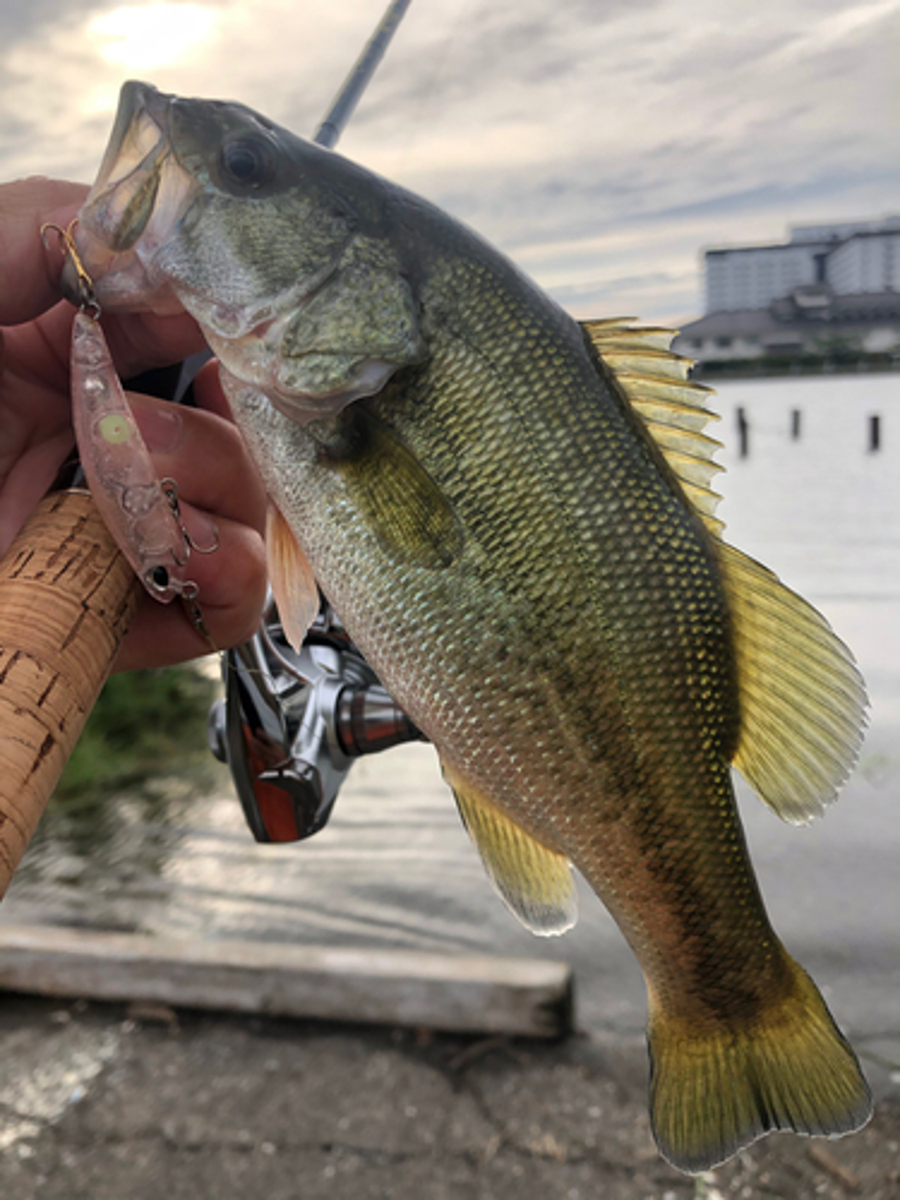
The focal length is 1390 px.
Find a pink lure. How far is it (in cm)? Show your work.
Position in the image: (123, 469)
Edge pixels: (75, 315), (169, 601)
Size in the image = sqrt((169 - 75)^2 + (601 - 315)^2) = 301 px
Physical size: about 5.4 cm
Depth = focal length * physical size / size in the image = 1390 * 5.4 / 301 = 24.9 cm
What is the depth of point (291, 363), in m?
0.26
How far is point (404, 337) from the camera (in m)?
0.26
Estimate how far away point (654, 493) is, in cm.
25.6
